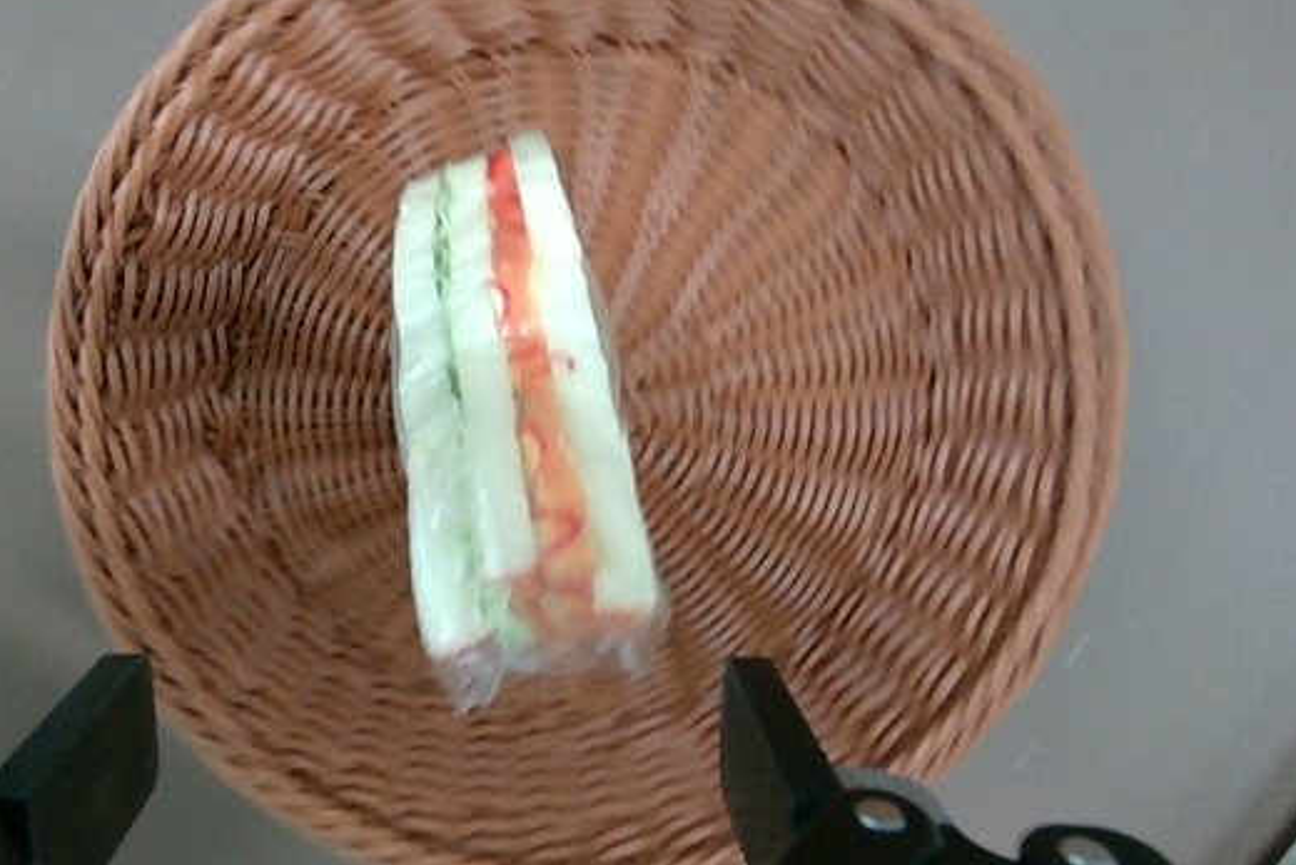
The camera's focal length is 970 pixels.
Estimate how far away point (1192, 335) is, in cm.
31.2
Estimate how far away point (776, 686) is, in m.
0.135
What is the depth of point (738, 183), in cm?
29.0
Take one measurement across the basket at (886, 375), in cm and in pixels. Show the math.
Physical size: about 29.0 cm
Edge pixels: (102, 612), (1063, 132)
Size in the image = sqrt((1063 - 102)^2 + (612 - 132)^2) = 1074 px
